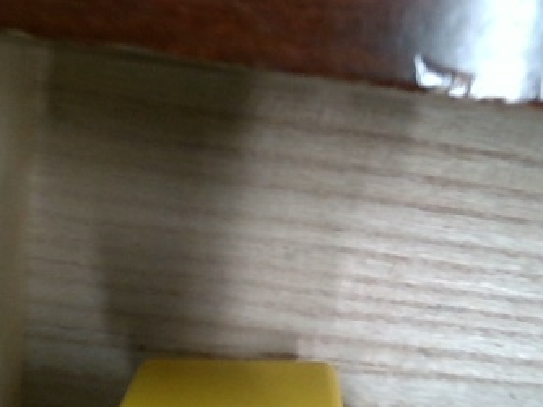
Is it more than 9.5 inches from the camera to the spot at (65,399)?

no

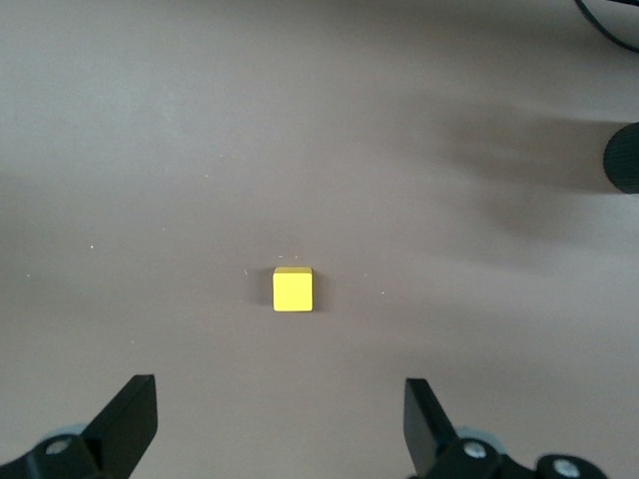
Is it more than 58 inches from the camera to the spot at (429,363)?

no

